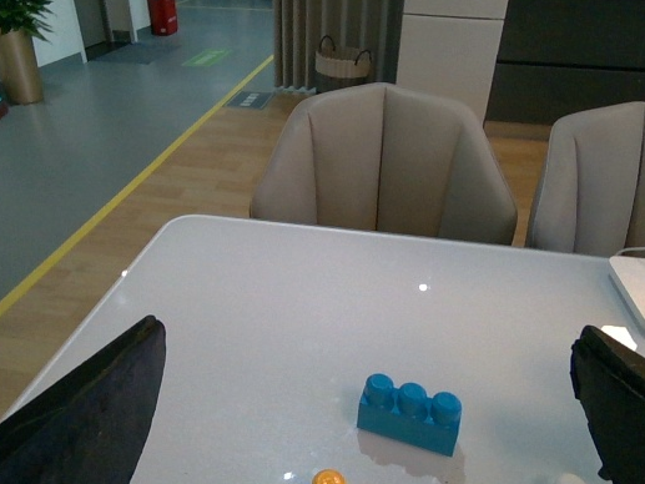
- the point at (477,438) observed depth (centimeters): 49
- the point at (394,277) depth estimate (centimeters): 74
- distance camera to the point at (298,337) (centimeters): 61
